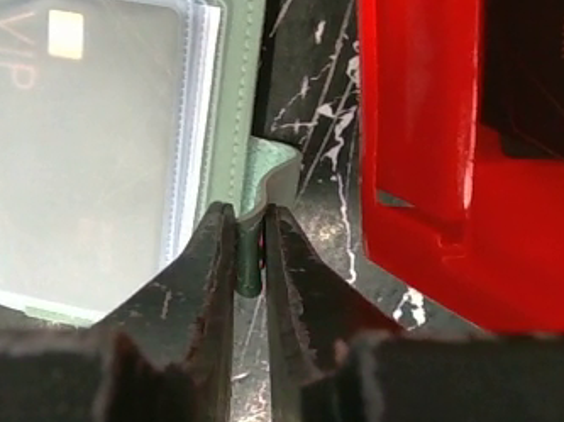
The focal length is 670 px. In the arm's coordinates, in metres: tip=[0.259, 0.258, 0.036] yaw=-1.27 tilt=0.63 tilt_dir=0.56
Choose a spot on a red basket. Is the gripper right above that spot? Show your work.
Red basket: pixel (519, 243)
Spot straight below the gripper: (252, 225)
Gap right in the image ~ 0.053 m
Gap up in the image ~ 0.008 m (as if seen from straight overhead; perspective puts the point's pixel below the landing spot)
Image right, in the arm's axes = (cos(yaw), sin(yaw)) = (cos(-1.27), sin(-1.27)) = (0.296, -0.955)
Image up, in the arm's axes = (-sin(yaw), cos(yaw)) = (0.955, 0.296)
Move = gap right * image right + gap up * image up = 0.053 * (0.296, -0.955) + 0.008 * (0.955, 0.296) = (0.023, -0.048) m
Target = tip + move = (0.259, 0.258) + (0.023, -0.048) = (0.282, 0.210) m
Distance to move = sqrt(0.023**2 + (-0.048)**2) = 0.053 m
Lined up (within 0.02 m)? 0.053 >= 0.02, so no
